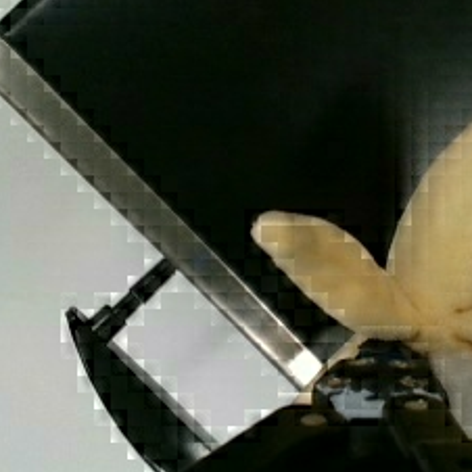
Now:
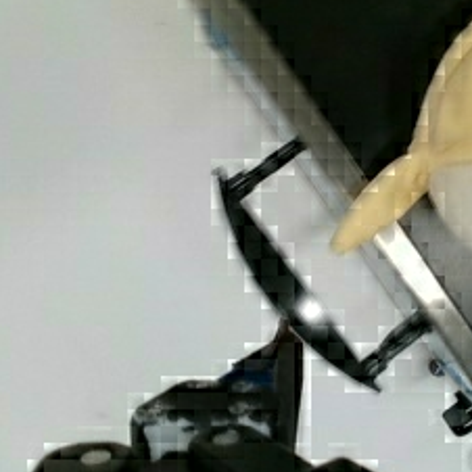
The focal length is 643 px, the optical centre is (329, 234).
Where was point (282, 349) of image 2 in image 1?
on the gripper
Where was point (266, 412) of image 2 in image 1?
on the gripper
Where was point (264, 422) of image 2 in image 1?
on the gripper
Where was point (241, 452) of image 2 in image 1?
on the gripper
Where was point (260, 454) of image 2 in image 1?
on the gripper
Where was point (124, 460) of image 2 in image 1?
on the gripper
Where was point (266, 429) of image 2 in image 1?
on the gripper
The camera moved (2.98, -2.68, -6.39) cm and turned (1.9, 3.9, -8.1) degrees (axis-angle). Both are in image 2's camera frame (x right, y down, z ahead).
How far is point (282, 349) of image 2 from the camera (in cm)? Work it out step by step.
Match in image 1: it moves with the camera, so can't triangulate
Depth ≈ 14.2 cm
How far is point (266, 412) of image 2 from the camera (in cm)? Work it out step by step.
Match in image 1: it moves with the camera, so can't triangulate
Depth ≈ 11.3 cm
